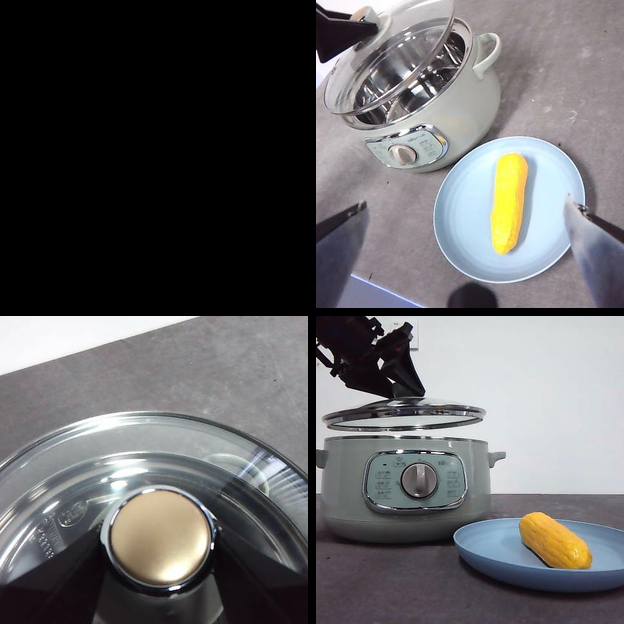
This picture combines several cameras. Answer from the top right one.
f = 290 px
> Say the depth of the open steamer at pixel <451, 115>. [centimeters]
The camera is 39.1 centimeters from the open steamer at pixel <451, 115>.
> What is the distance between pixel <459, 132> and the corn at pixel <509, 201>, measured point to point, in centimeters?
Around 12.4 centimeters, point to point.
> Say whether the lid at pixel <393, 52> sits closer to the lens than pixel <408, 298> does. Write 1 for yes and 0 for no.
0
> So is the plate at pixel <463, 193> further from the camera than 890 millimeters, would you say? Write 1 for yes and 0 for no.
0
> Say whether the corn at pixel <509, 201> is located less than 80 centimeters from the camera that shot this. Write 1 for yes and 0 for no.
1
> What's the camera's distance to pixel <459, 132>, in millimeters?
411 millimeters.
